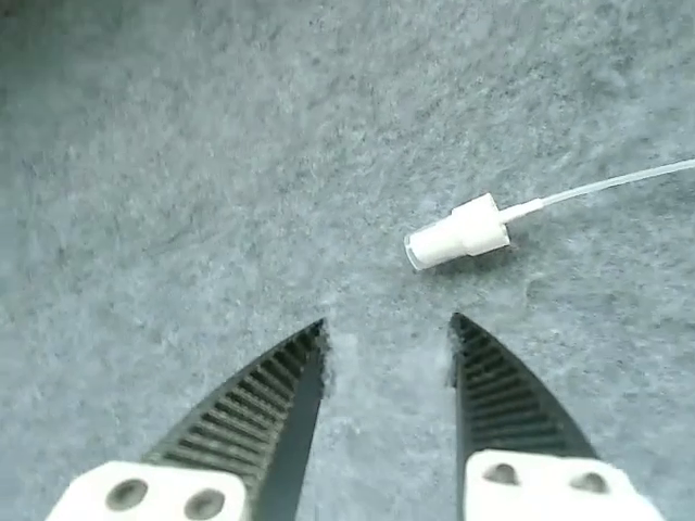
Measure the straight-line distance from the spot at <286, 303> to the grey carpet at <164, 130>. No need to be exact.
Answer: 120 millimeters
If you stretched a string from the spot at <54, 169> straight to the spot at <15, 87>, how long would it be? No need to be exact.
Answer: 66 millimeters
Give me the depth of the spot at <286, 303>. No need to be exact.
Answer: 249 millimeters
